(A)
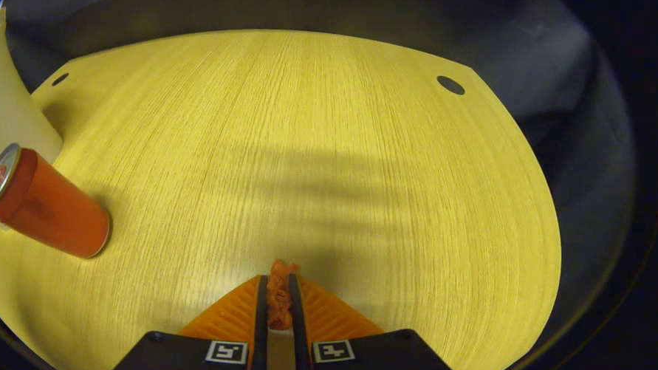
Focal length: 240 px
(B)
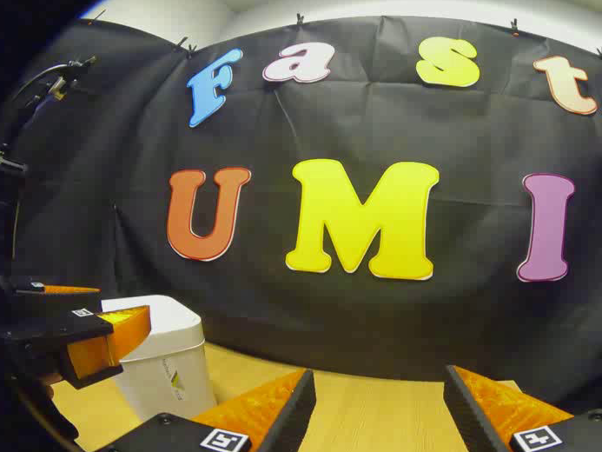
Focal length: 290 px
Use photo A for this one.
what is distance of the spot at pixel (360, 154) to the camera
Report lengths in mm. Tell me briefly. I'd estimate 215 millimeters.
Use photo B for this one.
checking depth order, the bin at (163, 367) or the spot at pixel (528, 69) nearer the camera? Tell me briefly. The bin at (163, 367) is closer.
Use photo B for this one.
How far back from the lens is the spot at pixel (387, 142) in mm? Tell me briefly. It's 642 millimeters away.
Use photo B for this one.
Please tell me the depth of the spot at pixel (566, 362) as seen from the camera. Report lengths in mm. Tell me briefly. The camera is 388 millimeters from the spot at pixel (566, 362).
